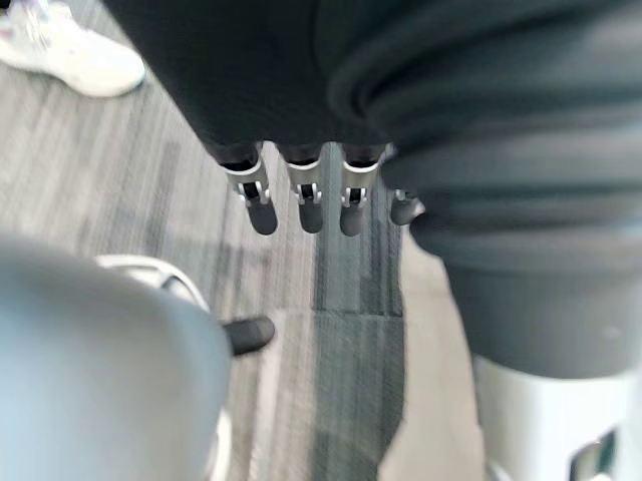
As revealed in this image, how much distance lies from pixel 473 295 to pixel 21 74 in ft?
2.66

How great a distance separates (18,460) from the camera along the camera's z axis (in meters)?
0.11

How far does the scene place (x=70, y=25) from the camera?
487 millimetres

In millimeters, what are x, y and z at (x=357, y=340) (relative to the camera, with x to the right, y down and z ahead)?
(48, 156, 523)

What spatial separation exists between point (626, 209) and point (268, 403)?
0.52 metres

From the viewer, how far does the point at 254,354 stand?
1.554 ft

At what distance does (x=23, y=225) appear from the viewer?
18.55 inches

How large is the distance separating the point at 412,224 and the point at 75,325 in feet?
0.51

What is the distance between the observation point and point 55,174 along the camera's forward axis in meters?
0.50

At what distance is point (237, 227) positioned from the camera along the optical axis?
533 millimetres

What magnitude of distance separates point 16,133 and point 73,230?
20.5 cm

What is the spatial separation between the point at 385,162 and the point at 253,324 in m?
0.45

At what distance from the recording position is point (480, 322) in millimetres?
77

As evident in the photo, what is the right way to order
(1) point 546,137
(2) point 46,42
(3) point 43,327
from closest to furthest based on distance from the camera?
(1) point 546,137 → (3) point 43,327 → (2) point 46,42

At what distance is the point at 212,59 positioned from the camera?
6.7cm

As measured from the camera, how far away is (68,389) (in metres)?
0.13

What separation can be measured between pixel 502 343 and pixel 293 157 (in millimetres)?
112

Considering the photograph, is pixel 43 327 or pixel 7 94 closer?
pixel 43 327

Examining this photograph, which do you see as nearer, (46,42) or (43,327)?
(43,327)

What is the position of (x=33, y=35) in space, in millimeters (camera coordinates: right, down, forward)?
(-467, -339, 468)

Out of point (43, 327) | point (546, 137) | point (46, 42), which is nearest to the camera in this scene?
point (546, 137)

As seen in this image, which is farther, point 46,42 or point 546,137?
point 46,42

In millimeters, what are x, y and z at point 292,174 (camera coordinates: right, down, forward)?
(-19, -39, 156)
